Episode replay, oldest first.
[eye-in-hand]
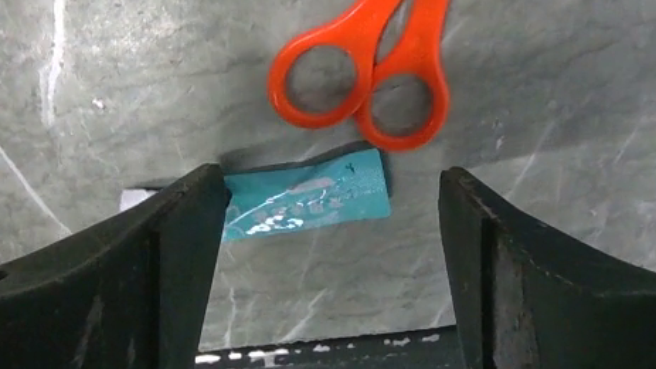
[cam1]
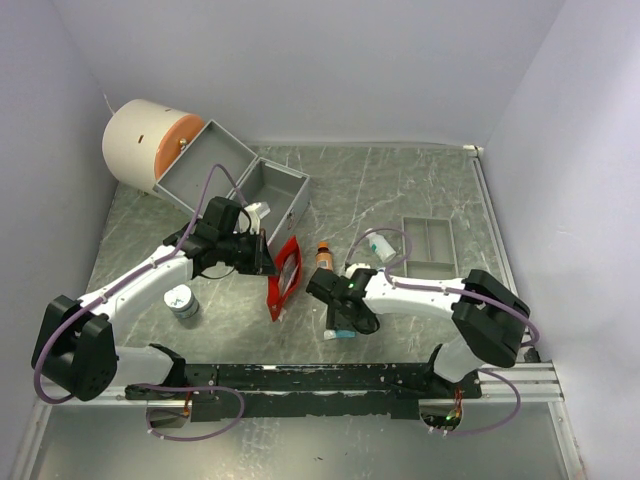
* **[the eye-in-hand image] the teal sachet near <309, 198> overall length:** 4 centimetres
